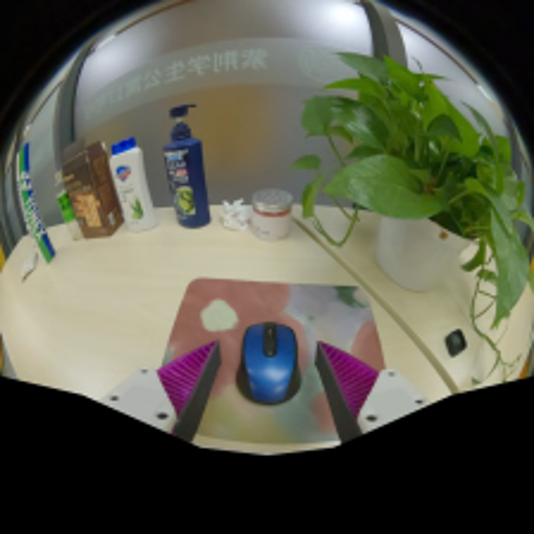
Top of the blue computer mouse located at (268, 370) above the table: 3.7 cm
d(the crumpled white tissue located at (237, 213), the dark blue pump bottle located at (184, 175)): 12.3 cm
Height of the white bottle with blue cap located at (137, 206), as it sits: 18.8 cm
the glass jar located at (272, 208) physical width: 6.3 cm
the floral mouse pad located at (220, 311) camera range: 25.5 cm
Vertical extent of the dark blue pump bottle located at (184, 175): 19.4 cm
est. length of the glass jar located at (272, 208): 8.9 cm
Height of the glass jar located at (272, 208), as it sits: 7.0 cm
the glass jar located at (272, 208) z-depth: 32.6 cm
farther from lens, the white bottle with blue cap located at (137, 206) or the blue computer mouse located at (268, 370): the white bottle with blue cap
